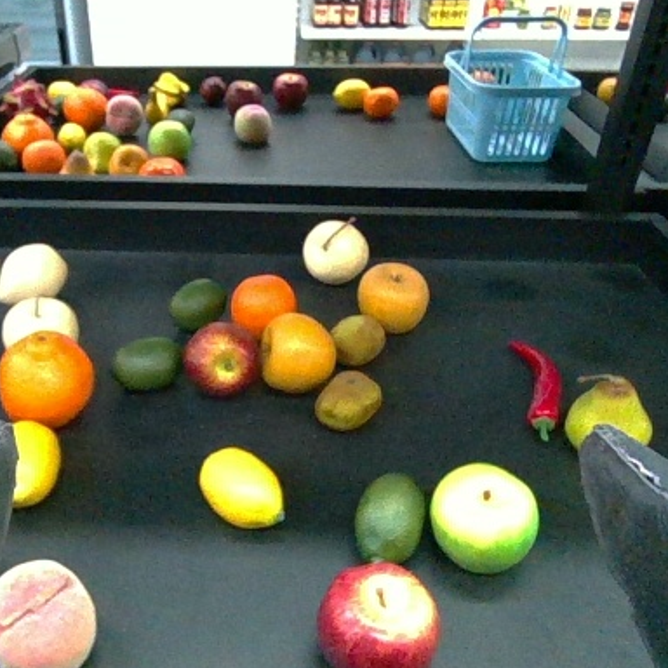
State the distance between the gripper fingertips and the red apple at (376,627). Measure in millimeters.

426 millimetres

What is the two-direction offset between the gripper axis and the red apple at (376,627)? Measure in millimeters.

85 millimetres right, 358 millimetres down

